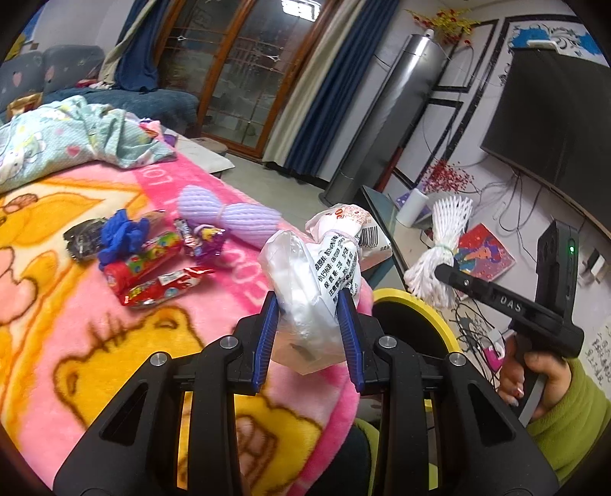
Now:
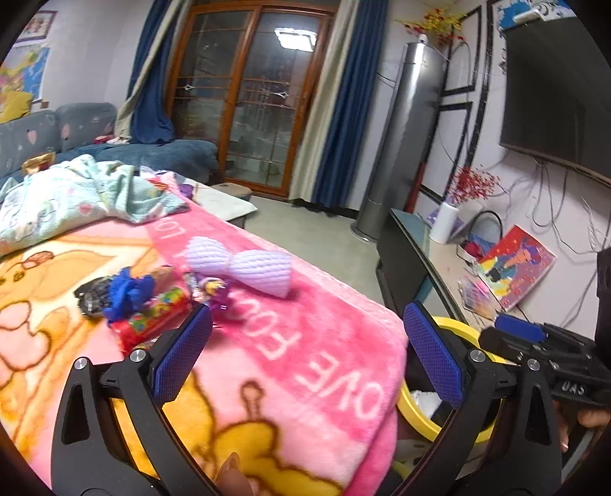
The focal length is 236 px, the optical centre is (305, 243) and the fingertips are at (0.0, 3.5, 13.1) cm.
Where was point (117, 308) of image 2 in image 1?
[116, 249]
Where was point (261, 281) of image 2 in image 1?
[249, 233]
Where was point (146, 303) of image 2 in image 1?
[143, 245]
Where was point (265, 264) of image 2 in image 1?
[256, 217]
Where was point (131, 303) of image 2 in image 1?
[129, 245]
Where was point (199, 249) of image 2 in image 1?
[193, 197]
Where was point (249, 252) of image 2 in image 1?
[242, 205]
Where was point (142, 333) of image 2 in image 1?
[138, 275]
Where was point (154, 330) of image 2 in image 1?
[148, 272]
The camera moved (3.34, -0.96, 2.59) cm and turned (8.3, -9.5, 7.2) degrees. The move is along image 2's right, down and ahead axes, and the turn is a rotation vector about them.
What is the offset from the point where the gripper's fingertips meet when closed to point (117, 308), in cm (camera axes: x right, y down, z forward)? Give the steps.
In image 1: (116, 249)
Lens distortion: too large to triangulate
Depth by eye ≈ 16.1 cm
Right of the camera ≈ -17.5 cm
Down from the camera ≈ 6.1 cm
Offset = (right, down, depth) - fingertips = (-17.5, 6.1, 16.1) - (0.0, 3.5, 13.1) = (-17.5, 2.6, 3.0) cm
Between the fingers? no
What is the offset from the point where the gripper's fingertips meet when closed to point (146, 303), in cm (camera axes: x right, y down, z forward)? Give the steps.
In image 1: (143, 245)
Lens distortion: too large to triangulate
Depth by eye ≈ 19.0 cm
Right of the camera ≈ -15.9 cm
Down from the camera ≈ 6.0 cm
Offset = (right, down, depth) - fingertips = (-15.9, 6.0, 19.0) - (0.0, 3.5, 13.1) = (-15.9, 2.5, 5.9) cm
Between the fingers? no
